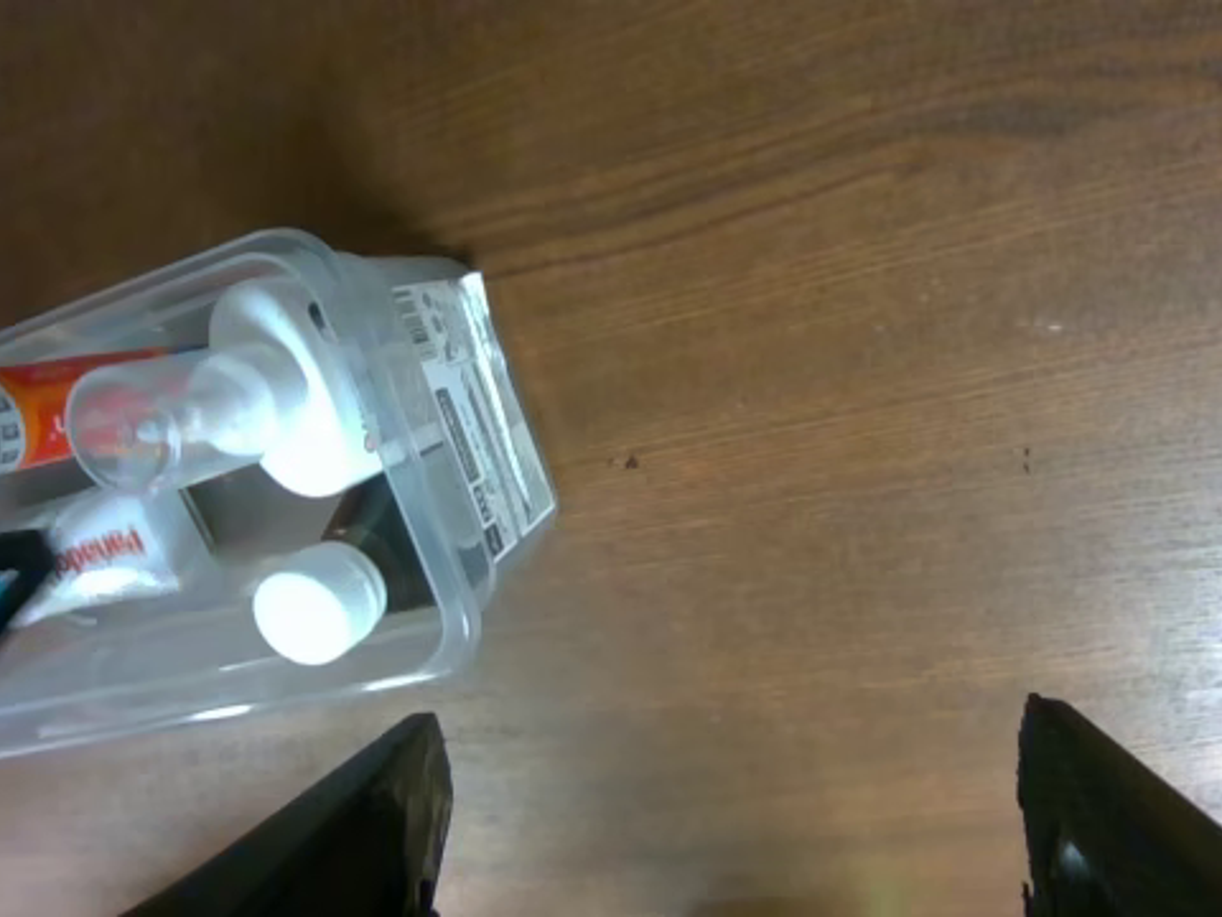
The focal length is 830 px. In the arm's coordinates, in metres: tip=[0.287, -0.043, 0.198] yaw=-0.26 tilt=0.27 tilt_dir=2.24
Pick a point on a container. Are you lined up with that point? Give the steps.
Container: at (138, 666)
Spot straight below the gripper: (832, 401)
Error right in the picture ≈ -0.332 m
Error up in the picture ≈ -0.150 m
Picture right, in the arm's axes = (cos(yaw), sin(yaw)) = (cos(-0.26), sin(-0.26)) = (0.966, -0.257)
Picture up, in the arm's axes = (-sin(yaw), cos(yaw)) = (0.257, 0.966)
Move = error right × picture right + error up × picture up = -0.332 × (0.966, -0.257) + (-0.150) × (0.257, 0.966) = (-0.359, -0.060) m
Goal = tip + move = (0.287, -0.043) + (-0.359, -0.060) = (-0.072, -0.103) m
Distance to move = √((-0.359)² + (-0.060)²) = 0.364 m
Lined up (within 0.02 m)? 0.364 ≥ 0.02, so no
